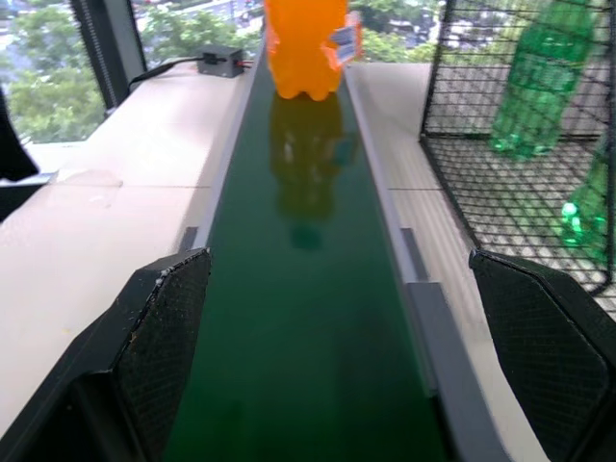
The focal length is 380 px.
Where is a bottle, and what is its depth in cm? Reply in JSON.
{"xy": [303, 48], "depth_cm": 29.6}
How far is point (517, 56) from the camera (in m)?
0.334
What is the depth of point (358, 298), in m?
0.148
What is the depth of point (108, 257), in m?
0.263
